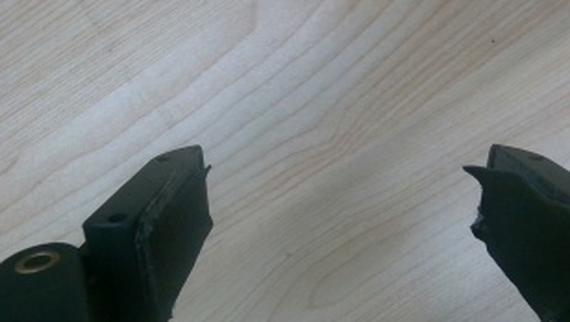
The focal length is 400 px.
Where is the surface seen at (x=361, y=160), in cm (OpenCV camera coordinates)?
(3.4, 0.0, 17.4)

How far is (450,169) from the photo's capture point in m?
0.168

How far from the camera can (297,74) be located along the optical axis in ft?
0.600

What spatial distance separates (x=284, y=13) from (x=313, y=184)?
79 millimetres

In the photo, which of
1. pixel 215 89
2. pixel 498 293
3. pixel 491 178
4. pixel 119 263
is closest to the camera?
pixel 119 263

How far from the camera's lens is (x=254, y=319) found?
171 mm

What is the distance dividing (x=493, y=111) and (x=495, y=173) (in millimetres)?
85

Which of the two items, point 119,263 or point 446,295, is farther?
point 446,295

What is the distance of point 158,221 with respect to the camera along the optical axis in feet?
0.259

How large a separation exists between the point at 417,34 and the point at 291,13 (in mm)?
58

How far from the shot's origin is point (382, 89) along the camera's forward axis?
0.177 metres

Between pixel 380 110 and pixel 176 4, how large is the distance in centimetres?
10.7

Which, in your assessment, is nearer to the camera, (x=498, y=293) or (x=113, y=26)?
(x=498, y=293)

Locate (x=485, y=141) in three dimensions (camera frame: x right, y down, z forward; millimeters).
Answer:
(87, -9, 167)

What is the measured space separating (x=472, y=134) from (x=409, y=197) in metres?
0.039

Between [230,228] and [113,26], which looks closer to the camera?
[230,228]

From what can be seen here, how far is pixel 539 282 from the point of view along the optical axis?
0.261ft

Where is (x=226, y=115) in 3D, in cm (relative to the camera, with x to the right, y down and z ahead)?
(-2.6, -2.0, 18.5)

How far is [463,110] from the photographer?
170mm

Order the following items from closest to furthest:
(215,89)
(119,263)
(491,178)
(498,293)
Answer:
(119,263)
(491,178)
(498,293)
(215,89)

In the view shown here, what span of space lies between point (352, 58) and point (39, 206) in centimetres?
15.7

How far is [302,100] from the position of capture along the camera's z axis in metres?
0.181

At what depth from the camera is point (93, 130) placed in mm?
193
